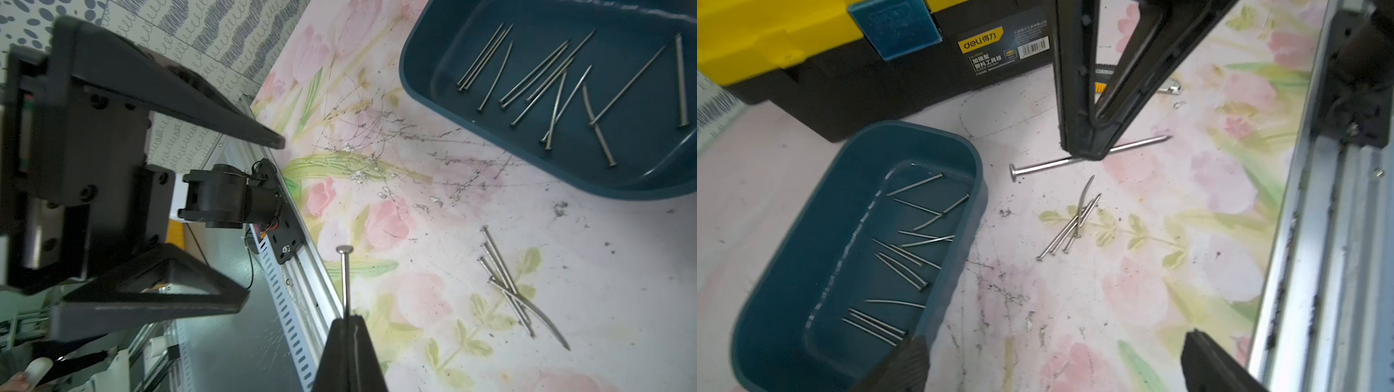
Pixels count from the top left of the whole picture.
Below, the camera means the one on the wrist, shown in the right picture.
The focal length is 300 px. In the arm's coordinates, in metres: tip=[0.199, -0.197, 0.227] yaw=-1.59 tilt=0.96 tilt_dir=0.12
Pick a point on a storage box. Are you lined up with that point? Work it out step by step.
Storage box: pixel (771, 338)
Going straight down, the gripper lands at: (1100, 347)
Offset right in the picture: about -0.291 m
Offset up in the picture: about 0.007 m
Picture right, in the arm's axes = (cos(yaw), sin(yaw)) = (cos(-1.59), sin(-1.59)) = (-0.019, -1.000)
Picture up, in the arm's axes = (-sin(yaw), cos(yaw)) = (1.000, -0.019)
Move = offset right * picture right + offset up * picture up = -0.291 * (-0.019, -1.000) + 0.007 * (1.000, -0.019) = (0.013, 0.291) m
Target = tip + move = (0.199, -0.197) + (0.013, 0.291) = (0.212, 0.094) m
Length of the move = sqrt(0.013^2 + 0.291^2) = 0.291 m
Lined up (within 0.02 m)? 0.291 >= 0.02, so no
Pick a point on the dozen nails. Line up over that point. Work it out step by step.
Dozen nails: pixel (905, 253)
Going straight down, the gripper lands at: (1100, 347)
Offset right in the picture: about -0.206 m
Offset up in the picture: about 0.087 m
Picture right, in the arm's axes = (cos(yaw), sin(yaw)) = (cos(-1.59), sin(-1.59)) = (-0.019, -1.000)
Picture up, in the arm's axes = (-sin(yaw), cos(yaw)) = (1.000, -0.019)
Move = offset right * picture right + offset up * picture up = -0.206 * (-0.019, -1.000) + 0.087 * (1.000, -0.019) = (0.091, 0.204) m
Target = tip + move = (0.199, -0.197) + (0.091, 0.204) = (0.290, 0.007) m
Length of the move = sqrt(0.091^2 + 0.204^2) = 0.223 m
Lined up before moving (within 0.02 m)? 0.223 >= 0.02, so no
